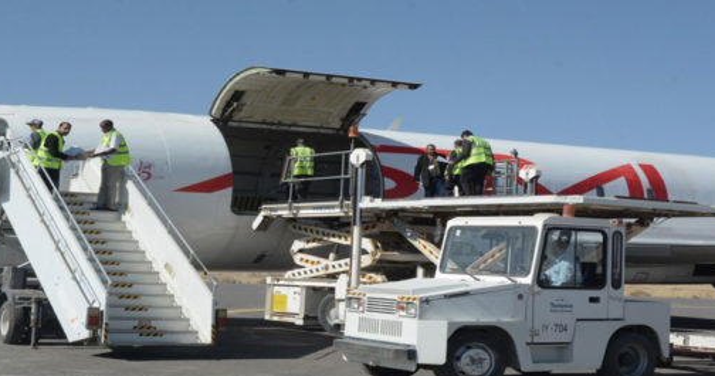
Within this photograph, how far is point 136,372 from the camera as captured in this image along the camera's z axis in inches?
438

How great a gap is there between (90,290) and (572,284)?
250 inches

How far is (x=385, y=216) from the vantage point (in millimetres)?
15329

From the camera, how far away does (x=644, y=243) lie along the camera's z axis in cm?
1955

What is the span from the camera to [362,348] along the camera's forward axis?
35.8ft

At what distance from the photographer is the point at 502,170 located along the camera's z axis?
19916 mm

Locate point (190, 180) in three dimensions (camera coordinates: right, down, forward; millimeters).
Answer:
(-3145, -135, 17262)

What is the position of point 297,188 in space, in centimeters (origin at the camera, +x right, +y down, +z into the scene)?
(-115, 0, 1752)

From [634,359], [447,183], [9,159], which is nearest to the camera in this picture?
[634,359]

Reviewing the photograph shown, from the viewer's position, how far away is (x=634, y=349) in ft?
39.3

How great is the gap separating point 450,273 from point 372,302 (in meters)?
1.27

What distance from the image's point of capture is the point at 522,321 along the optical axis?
35.9ft

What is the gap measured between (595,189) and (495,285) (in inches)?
445

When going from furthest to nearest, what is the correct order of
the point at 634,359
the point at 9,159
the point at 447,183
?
the point at 447,183, the point at 9,159, the point at 634,359

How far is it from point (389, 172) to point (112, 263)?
23.5 feet

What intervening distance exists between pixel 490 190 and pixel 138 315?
864cm

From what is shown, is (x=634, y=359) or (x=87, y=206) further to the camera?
(x=87, y=206)

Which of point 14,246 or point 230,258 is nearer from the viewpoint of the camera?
point 14,246

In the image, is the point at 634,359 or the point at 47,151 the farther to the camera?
the point at 47,151

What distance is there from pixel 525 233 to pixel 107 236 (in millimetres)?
6822

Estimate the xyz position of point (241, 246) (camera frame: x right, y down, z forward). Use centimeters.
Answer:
(-232, 117, 1840)

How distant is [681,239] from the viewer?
68.0 feet

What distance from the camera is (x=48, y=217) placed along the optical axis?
13.5m
